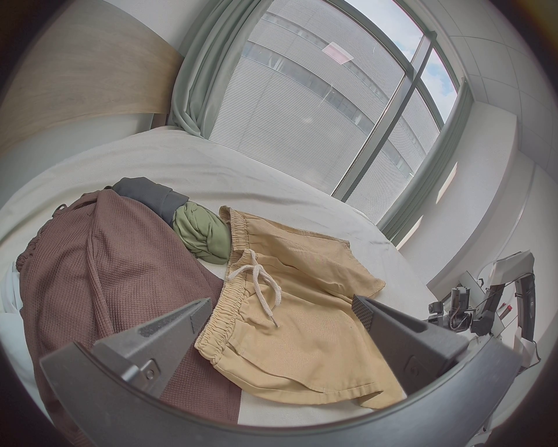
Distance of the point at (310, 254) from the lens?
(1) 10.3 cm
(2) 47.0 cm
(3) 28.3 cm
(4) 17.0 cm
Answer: 3
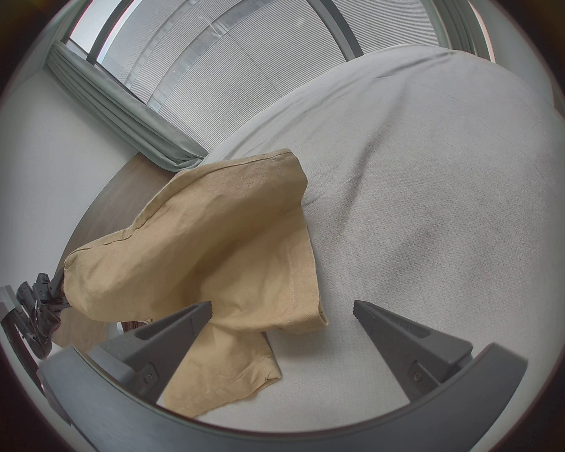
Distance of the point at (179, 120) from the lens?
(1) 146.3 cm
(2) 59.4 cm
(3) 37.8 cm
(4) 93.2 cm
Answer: 4
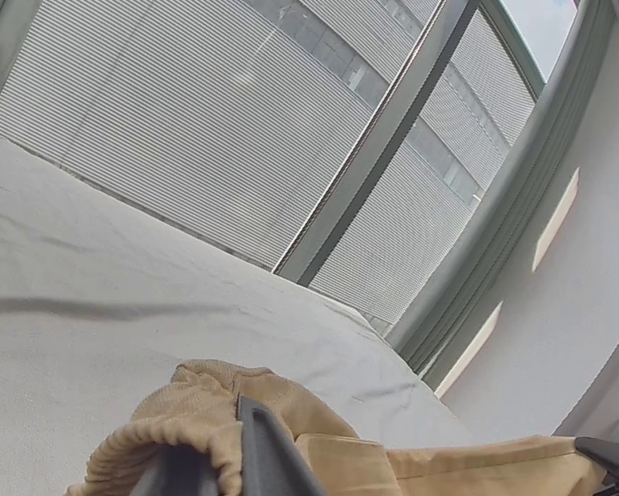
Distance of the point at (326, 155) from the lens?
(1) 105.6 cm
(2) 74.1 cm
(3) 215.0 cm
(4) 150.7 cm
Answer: 4
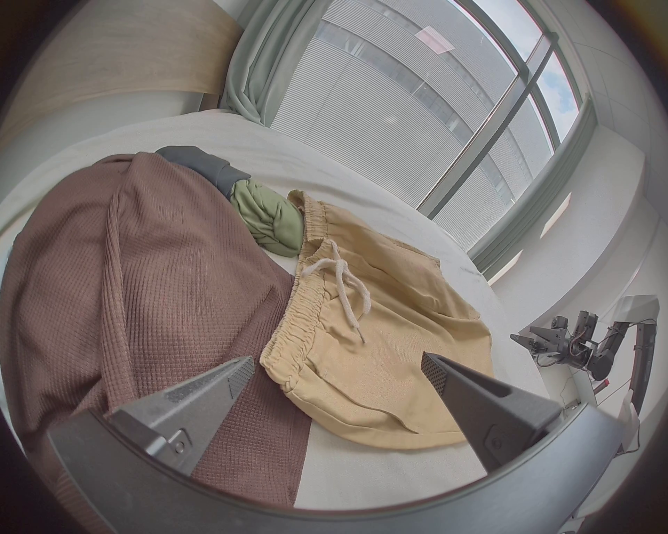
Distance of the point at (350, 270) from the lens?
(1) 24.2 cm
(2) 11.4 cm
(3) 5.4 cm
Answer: 1
